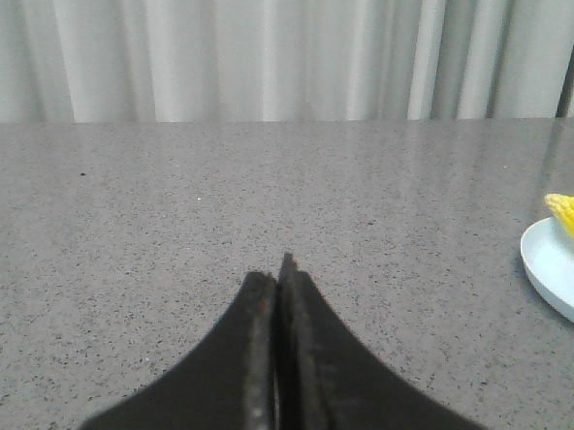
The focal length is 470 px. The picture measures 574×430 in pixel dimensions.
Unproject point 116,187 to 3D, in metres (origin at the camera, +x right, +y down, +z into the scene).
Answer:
(-0.199, -0.032, 0.554)

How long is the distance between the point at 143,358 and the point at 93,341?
4.2 centimetres

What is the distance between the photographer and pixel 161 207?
508 millimetres

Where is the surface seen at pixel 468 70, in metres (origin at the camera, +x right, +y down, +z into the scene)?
(0.291, -0.232, 0.762)

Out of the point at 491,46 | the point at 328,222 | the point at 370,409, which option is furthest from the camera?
the point at 491,46

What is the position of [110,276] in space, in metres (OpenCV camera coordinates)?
(-0.148, 0.051, 0.400)

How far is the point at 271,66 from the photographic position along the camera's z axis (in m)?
0.74

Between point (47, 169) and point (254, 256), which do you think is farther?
point (47, 169)

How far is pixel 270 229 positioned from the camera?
46.9 centimetres

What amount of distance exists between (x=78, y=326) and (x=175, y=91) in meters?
0.49

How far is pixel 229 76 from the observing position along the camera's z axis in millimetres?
763

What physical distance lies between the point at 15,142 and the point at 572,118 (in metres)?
0.87

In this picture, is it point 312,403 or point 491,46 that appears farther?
point 491,46

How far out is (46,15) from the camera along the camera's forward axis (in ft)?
2.32

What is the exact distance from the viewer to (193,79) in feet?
2.47

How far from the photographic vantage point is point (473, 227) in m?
0.47

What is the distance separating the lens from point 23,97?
768 millimetres

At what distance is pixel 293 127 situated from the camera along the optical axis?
74.9 centimetres

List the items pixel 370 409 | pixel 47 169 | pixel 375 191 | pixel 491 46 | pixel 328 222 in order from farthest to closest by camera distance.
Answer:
1. pixel 491 46
2. pixel 47 169
3. pixel 375 191
4. pixel 328 222
5. pixel 370 409

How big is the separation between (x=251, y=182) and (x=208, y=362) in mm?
494

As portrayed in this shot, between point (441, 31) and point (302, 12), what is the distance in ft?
0.71

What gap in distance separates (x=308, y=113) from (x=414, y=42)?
199 mm

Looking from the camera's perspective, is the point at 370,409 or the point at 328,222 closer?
the point at 370,409
